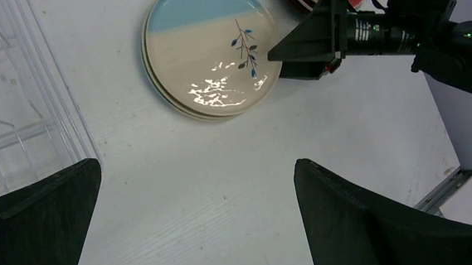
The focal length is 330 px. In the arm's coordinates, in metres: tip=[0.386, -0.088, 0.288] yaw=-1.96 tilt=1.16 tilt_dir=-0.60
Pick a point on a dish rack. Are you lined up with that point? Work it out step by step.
Dish rack: pixel (13, 127)
Going straight down, the gripper lands at: (105, 189)
Gap right in the picture ≈ -0.108 m
Gap up in the picture ≈ 0.068 m
Picture right, in the arm's axes = (cos(yaw), sin(yaw)) = (cos(-1.96), sin(-1.96)) = (-0.379, -0.925)
Picture up, in the arm's axes = (-sin(yaw), cos(yaw)) = (0.925, -0.379)
Move = gap right × picture right + gap up × picture up = -0.108 × (-0.379, -0.925) + 0.068 × (0.925, -0.379) = (0.104, 0.074) m
Target = tip + move = (0.386, -0.088) + (0.104, 0.074) = (0.490, -0.014) m
Distance to move = √(0.104² + 0.074²) = 0.128 m
Lined up (within 0.02 m)? 0.128 ≥ 0.02, so no
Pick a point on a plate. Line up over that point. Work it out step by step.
Plate: pixel (211, 36)
Going straight down, the gripper lands at: (105, 189)
Gap right in the picture ≈ 0.132 m
Gap up in the picture ≈ 0.225 m
Picture right, in the arm's axes = (cos(yaw), sin(yaw)) = (cos(-1.96), sin(-1.96)) = (-0.379, -0.925)
Picture up, in the arm's axes = (-sin(yaw), cos(yaw)) = (0.925, -0.379)
Move = gap right × picture right + gap up × picture up = 0.132 × (-0.379, -0.925) + 0.225 × (0.925, -0.379) = (0.158, -0.207) m
Target = tip + move = (0.386, -0.088) + (0.158, -0.207) = (0.544, -0.295) m
Distance to move = √(0.158² + (-0.207)²) = 0.260 m
Lined up before the move (within 0.02 m)? 0.260 ≥ 0.02, so no
